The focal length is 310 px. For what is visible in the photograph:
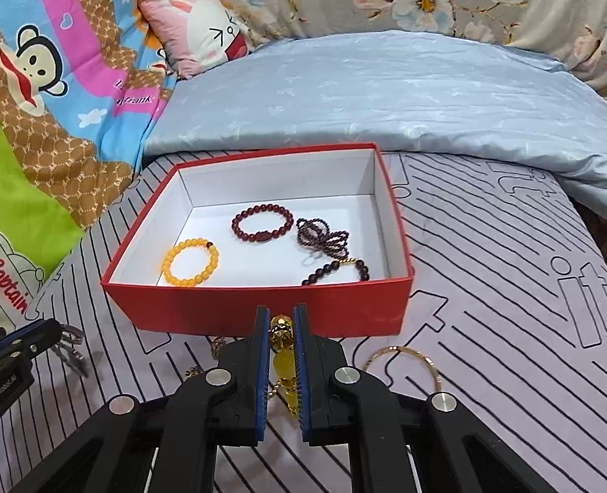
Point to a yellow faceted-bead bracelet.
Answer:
[284,362]

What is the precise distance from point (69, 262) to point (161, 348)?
0.713ft

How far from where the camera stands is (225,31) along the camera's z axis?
2.845ft

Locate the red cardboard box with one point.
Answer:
[258,299]

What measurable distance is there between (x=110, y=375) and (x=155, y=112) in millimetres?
549

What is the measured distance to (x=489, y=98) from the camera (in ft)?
1.596

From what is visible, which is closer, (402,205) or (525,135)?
(402,205)

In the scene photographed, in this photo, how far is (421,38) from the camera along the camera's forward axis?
0.840 m

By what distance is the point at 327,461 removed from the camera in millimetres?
166

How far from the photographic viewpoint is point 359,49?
0.821 metres

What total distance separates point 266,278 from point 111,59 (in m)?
0.733

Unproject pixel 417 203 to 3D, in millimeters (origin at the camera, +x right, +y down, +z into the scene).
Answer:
(128, -47, 330)

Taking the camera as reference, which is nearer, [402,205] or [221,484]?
[221,484]

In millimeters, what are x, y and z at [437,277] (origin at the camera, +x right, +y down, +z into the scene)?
(118, 27, 258)

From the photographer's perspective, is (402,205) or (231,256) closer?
(231,256)

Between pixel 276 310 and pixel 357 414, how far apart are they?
14.6 cm

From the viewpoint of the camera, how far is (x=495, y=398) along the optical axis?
172 mm

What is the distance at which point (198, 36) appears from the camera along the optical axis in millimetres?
788

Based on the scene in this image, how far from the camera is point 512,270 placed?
24.5 centimetres
